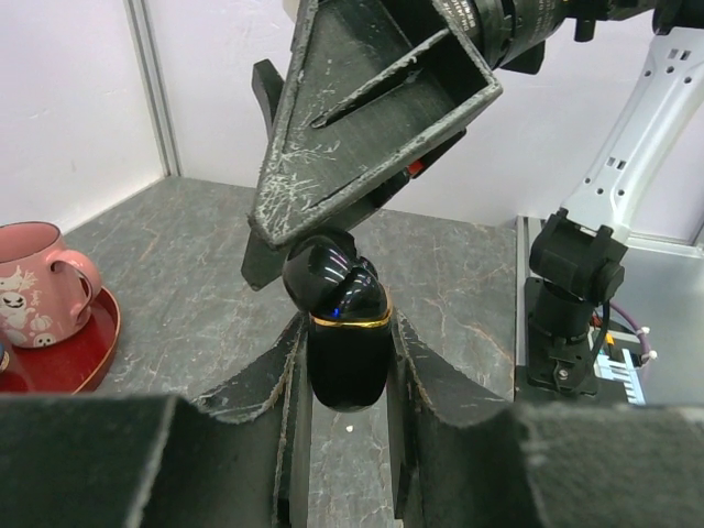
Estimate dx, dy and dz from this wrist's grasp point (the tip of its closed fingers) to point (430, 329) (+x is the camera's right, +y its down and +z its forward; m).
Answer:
(0.090, 0.059, 0.379)

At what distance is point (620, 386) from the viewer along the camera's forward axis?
17.86 inches

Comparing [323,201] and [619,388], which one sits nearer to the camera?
[323,201]

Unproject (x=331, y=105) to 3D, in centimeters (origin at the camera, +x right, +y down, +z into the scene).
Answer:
(-0.8, -4.7, 12.5)

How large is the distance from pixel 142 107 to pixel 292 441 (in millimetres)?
936

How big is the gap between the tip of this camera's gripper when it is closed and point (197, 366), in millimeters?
375

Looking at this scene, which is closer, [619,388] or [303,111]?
[303,111]

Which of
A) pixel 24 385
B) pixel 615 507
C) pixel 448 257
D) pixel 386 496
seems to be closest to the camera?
pixel 615 507

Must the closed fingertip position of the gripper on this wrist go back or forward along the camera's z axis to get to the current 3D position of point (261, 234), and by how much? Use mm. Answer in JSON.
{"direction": "back", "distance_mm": 33}

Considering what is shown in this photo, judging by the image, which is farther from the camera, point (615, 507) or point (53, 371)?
point (53, 371)

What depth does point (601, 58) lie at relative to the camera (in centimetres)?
62.3

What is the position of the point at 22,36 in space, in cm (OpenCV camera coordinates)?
(-48.2, -32.9, 61.3)

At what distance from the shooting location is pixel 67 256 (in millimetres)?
435

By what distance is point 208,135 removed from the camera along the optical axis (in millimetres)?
877

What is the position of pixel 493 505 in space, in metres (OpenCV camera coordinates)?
(0.014, 0.025, 0.044)

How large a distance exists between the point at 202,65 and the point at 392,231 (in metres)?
0.478

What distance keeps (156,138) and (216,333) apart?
573mm

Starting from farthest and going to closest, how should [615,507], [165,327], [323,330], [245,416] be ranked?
[165,327] → [323,330] → [245,416] → [615,507]

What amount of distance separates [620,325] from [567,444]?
23.73 inches

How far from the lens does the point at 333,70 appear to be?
12.7cm

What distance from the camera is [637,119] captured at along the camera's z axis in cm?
40.0

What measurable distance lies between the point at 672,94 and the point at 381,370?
419 millimetres

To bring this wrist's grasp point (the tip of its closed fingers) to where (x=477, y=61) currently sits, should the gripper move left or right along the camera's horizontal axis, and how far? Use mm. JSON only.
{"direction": "right", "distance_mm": 36}

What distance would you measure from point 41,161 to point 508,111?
748 millimetres

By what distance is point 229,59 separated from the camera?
0.783 meters

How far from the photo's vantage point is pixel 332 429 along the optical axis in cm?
40.8

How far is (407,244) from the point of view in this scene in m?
0.695
